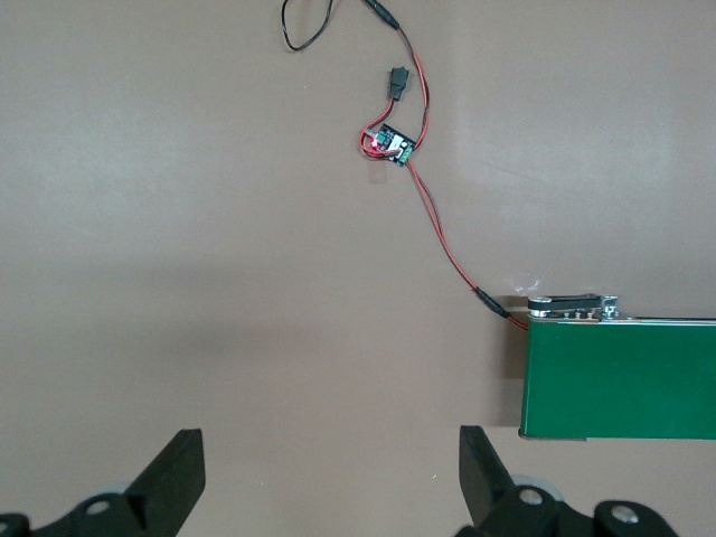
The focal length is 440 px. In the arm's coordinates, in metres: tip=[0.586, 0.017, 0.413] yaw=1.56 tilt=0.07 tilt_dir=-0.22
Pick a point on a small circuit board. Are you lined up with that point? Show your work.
Small circuit board: at (388, 140)
Spot straight below the gripper: (358, 269)
Offset right in the image ≈ 0.042 m
Offset up in the image ≈ 0.166 m
Image right, in the arm's axes = (cos(yaw), sin(yaw)) = (cos(1.56), sin(1.56)) = (0.011, 1.000)
Image up, in the arm's axes = (-sin(yaw), cos(yaw)) = (-1.000, 0.011)
Move = offset right · image right + offset up · image up = 0.042 · (0.011, 1.000) + 0.166 · (-1.000, 0.011) = (-0.166, 0.044) m
Target = tip + move = (0.586, 0.017) + (-0.166, 0.044) = (0.420, 0.061) m
Length of the move = √((-0.166)² + 0.044²) = 0.172 m
Lined up (within 0.02 m)? 0.172 ≥ 0.02, so no
